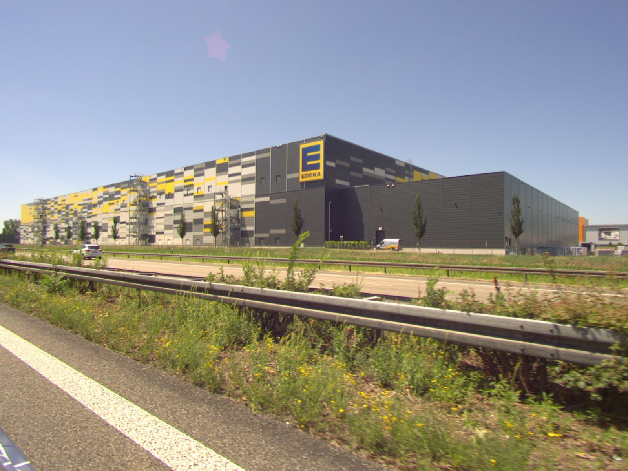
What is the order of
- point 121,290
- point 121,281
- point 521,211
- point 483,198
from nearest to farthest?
point 121,281, point 121,290, point 521,211, point 483,198

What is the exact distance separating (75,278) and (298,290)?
6.59m

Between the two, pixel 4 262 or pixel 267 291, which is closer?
pixel 267 291

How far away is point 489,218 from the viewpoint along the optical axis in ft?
257

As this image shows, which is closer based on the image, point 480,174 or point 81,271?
point 81,271

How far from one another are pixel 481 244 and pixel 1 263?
3085 inches

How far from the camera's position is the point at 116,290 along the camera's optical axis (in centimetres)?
1143

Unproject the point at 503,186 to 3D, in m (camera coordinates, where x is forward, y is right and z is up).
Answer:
(76.80, 36.65, 9.15)

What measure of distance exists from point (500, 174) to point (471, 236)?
12.8 meters

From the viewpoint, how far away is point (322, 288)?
14.2 metres

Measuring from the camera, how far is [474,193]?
3155 inches

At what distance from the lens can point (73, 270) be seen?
404 inches

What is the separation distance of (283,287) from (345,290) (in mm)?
2204

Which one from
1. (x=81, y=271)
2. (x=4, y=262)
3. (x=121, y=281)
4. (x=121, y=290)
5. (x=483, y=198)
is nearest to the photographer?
(x=121, y=281)

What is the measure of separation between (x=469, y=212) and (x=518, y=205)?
86.3 ft

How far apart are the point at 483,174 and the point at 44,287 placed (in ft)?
265

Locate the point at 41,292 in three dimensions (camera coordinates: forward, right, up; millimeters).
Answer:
(10806, -7691, -1556)

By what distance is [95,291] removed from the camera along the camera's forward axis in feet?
38.0

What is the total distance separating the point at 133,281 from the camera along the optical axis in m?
8.11

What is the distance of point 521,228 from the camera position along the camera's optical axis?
2129 inches

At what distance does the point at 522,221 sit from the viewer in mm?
54406

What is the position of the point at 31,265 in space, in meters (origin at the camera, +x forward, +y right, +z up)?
(12.83, -9.47, -0.96)

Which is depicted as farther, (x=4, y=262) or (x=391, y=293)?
(x=4, y=262)
